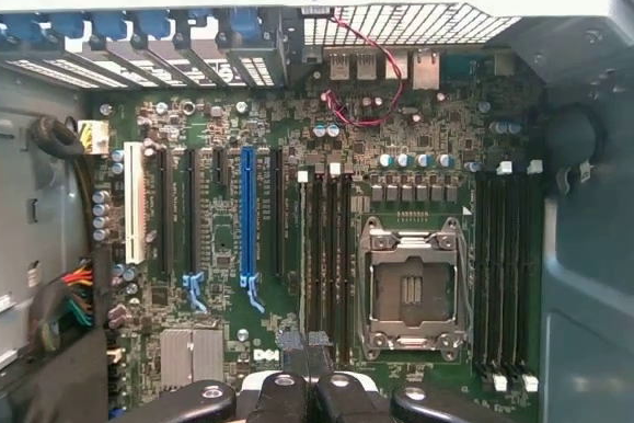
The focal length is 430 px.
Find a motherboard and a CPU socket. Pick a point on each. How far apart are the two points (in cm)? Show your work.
Motherboard: pixel (263, 221), depth ≈ 31.6 cm
CPU socket: pixel (411, 267), depth ≈ 30.8 cm
Difference across the image ≈ 11.1 cm
Depth difference = 31.6 - 30.8 = 0.8 cm
Straight-line distance = √(difference across the image² + depth difference²) = √(11.1² + 0.8²) = 11.1 cm
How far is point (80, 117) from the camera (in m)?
0.315
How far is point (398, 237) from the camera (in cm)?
30.7
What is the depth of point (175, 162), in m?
0.318
